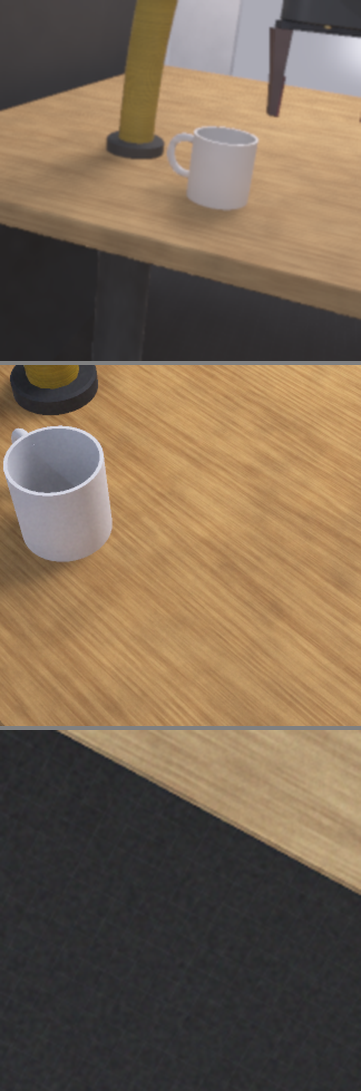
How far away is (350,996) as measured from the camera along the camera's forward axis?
4.001ft

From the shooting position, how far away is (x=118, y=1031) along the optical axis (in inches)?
49.63

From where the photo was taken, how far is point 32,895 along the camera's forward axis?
1.22 m

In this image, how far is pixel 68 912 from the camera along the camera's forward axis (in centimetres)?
122.0

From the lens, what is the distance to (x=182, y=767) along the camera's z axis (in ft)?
0.98

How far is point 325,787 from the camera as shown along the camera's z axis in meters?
0.29

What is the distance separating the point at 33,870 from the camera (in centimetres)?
120.9
